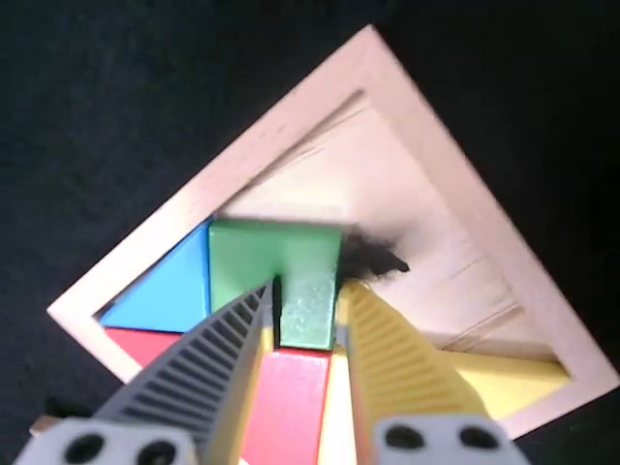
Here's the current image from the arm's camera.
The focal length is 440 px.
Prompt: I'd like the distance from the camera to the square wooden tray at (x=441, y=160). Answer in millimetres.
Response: ~102 millimetres

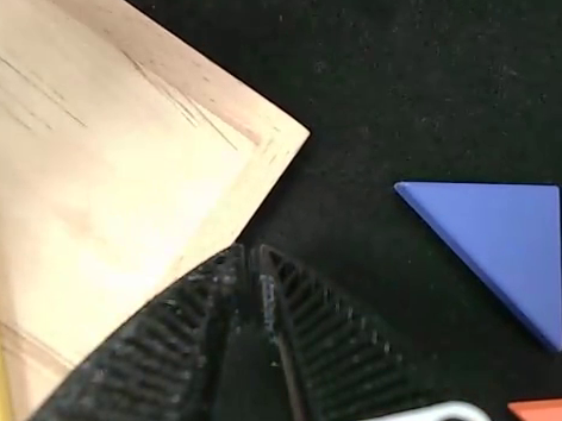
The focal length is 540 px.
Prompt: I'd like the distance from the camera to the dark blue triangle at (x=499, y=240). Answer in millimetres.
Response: ~153 millimetres

